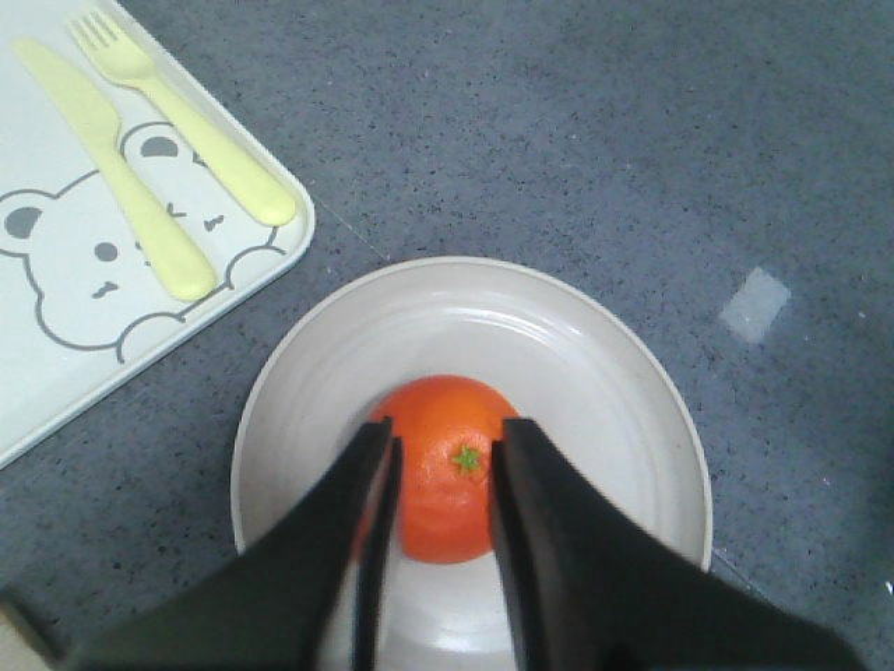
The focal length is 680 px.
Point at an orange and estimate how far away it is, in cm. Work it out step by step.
Location: (449, 418)
Edges: (433, 377), (478, 556)
Apparent size = sqrt((478 - 433)^2 + (556 - 377)^2) = 185 px
True size ≈ 6.8 cm
Depth = focal length * true size / apparent size = 680 * 6.8 / 185 = 25.0 cm
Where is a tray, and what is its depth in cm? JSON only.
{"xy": [88, 315], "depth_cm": 29.8}
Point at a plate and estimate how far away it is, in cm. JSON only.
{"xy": [495, 322], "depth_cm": 33.3}
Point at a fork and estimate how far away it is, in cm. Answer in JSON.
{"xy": [122, 62], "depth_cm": 35.3}
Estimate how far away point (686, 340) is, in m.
0.36
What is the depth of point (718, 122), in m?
0.44
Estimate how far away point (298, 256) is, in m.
0.32
